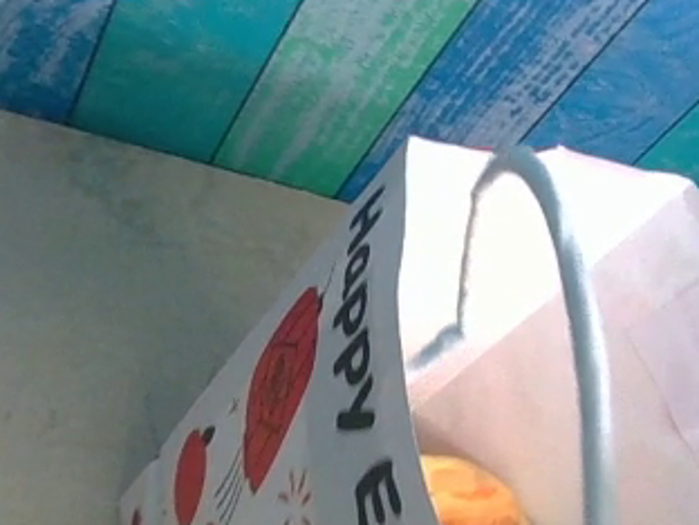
What is the true 3D distance from the point at (x=420, y=355) to the point at (x=117, y=70)?
(a) 49 mm
(b) 165 mm
(c) 301 mm
(d) 90 mm
Answer: (c) 301 mm
closer one? the point at (x=117, y=70) / the point at (x=635, y=108)
(a) the point at (x=635, y=108)
(b) the point at (x=117, y=70)
Answer: (b) the point at (x=117, y=70)
Compute the depth of the point at (x=236, y=95) in camera coordinates.
(a) 544 mm
(b) 1058 mm
(c) 3999 mm
(d) 2057 mm
Answer: (a) 544 mm
How far is the point at (x=420, y=355) beyond the point at (x=388, y=191) as seen from the camera?
(a) 898 mm
(b) 419 mm
(c) 92 mm
(d) 196 mm
Answer: (c) 92 mm
hey which is further back, the point at (x=574, y=487) or the point at (x=612, y=93)
(a) the point at (x=612, y=93)
(b) the point at (x=574, y=487)
Answer: (a) the point at (x=612, y=93)
